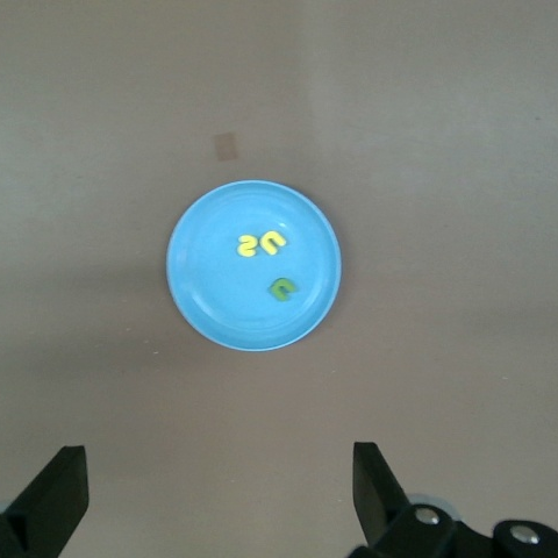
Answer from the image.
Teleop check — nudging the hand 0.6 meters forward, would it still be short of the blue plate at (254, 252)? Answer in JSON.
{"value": false}
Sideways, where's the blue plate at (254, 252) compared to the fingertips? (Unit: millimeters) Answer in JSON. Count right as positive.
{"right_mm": 13}
